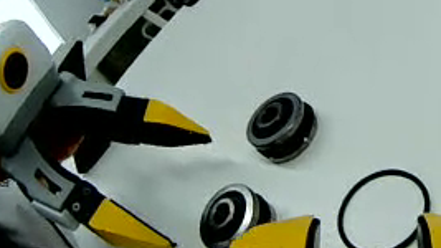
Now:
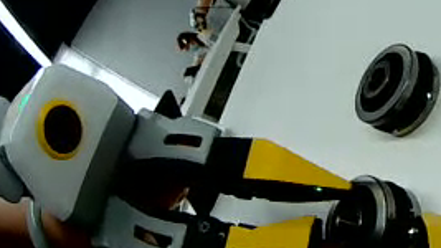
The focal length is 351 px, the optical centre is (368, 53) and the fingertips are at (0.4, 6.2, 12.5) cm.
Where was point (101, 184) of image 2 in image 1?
[27, 121]
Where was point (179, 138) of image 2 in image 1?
[94, 94]
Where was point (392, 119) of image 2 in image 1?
[272, 149]
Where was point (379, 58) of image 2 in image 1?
[274, 98]
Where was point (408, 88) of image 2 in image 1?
[291, 130]
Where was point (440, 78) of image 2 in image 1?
[317, 129]
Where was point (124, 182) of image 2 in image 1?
[38, 128]
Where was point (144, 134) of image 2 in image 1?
[66, 90]
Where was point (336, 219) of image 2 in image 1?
[213, 210]
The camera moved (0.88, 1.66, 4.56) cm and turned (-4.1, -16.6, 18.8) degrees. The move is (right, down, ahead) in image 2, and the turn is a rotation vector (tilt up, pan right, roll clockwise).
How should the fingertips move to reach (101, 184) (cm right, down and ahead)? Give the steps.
In image 1: (27, 121)
Lens distortion: too large to triangulate
Estimated depth ~ 13.2 cm
Right of the camera ~ -13.7 cm
Down from the camera ~ 6.7 cm
Offset = (right, down, depth) - fingertips = (-13.7, 6.7, 13.2) - (0.4, 6.2, 12.5) = (-14.1, 0.5, 0.7) cm
Would closing now pinch that exact spot? no
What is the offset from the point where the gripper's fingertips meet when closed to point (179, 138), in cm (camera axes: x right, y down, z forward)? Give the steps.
In image 1: (94, 94)
Lens distortion: too large to triangulate
Estimated depth ~ 15.8 cm
Right of the camera ~ -9.7 cm
Down from the camera ~ 4.3 cm
Offset = (right, down, depth) - fingertips = (-9.7, 4.3, 15.8) - (0.4, 6.2, 12.5) = (-10.1, -1.9, 3.3) cm
Would closing now pinch that exact spot? no
